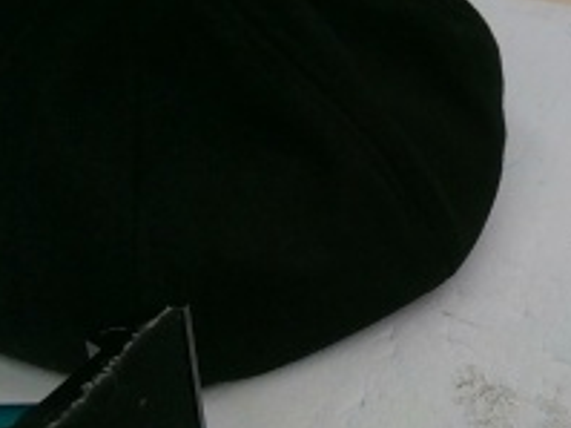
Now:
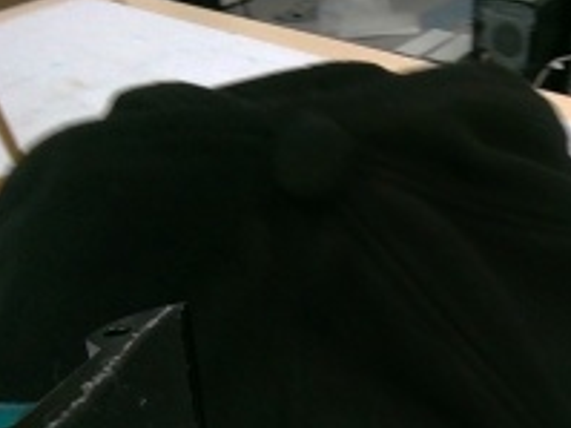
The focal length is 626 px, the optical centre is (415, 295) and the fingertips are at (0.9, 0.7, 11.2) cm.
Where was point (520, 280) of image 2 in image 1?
[354, 33]
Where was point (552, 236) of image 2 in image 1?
out of view
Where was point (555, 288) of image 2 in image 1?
[387, 42]
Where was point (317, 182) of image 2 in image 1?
out of view
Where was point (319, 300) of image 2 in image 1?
[166, 39]
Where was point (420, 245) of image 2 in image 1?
out of view
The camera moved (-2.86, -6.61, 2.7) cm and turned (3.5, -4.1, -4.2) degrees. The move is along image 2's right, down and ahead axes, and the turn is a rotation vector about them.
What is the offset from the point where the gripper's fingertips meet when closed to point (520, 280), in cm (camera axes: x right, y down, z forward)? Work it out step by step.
Same point in image 1: (354, 33)
Lens distortion: small
Corrected for the turn = (354, 33) rotated by (-3.5, 4.1, 4.2) degrees = (417, 76)
Disparity in y = 76 - 280 = -204 px
Pixels from centre = 76 - 295 = -219 px
Depth = (focal length × move down - pixels from centre × move ahead) / disparity = (626 × (-6.61) - (-219) × 2.7) / (-204) = (-4137.86 - (-591.3)) / (-204) = -3546.56 / (-204) = 17.4 cm
Right of the camera = (x - centre x) × depth / focal length = (520 - 415) × 17.4 / 626 = 2.9 cm
Down from the camera = (y - centre y) × depth / focal length = (280 - 295) × 17.4 / 626 = -0.4 cm
From the fingertips = (right, down, depth) - fingertips = (2.9, -0.4, 17.4) - (0.9, 0.7, 11.2) = (2.0, -1.1, 6.2) cm
Between the fingers? no
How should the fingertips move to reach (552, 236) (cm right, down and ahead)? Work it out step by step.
Same point in image 1: out of view, so can't triangulate
Depth ≈ 17.4 cm
Right of the camera = (x - centre x) × depth / focal length = (552 - 415) × 17.4 / 626 = 3.8 cm
Down from the camera = (y - centre y) × depth / focal length = (236 - 295) × 17.4 / 626 = -1.6 cm
From the fingertips = (right, down, depth) - fingertips = (3.8, -1.6, 17.4) - (0.9, 0.7, 11.2) = (2.9, -2.3, 6.2) cm
Between the fingers? no
